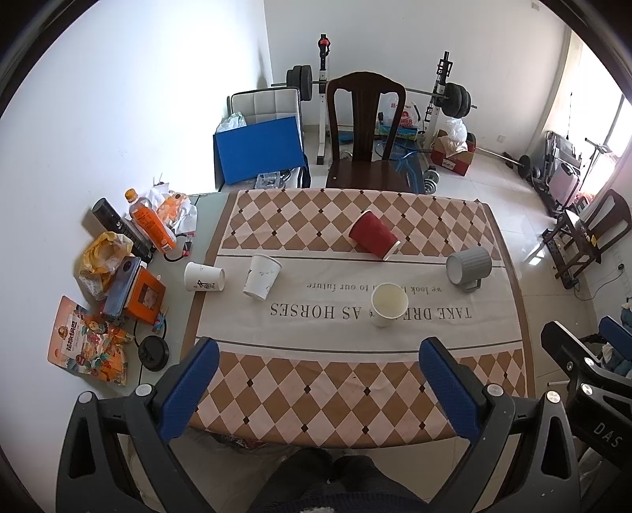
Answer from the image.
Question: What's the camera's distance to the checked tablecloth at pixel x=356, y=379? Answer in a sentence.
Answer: The estimated depth of the checked tablecloth at pixel x=356, y=379 from the camera is 45.7 centimeters.

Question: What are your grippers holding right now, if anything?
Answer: The grippers aren't holding anything.

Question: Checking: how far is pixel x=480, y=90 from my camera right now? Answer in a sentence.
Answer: In this image, the depth of pixel x=480, y=90 is roughly 151.1 centimeters.

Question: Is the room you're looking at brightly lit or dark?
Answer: Brightly lit

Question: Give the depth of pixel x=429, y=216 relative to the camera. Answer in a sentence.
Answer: In this image, the depth of pixel x=429, y=216 is roughly 67.1 centimeters.

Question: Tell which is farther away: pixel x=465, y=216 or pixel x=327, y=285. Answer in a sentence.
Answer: Given pixel x=465, y=216 and pixel x=327, y=285, the farther one from the lens is pixel x=465, y=216.

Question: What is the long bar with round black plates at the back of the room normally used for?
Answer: Weightlifting

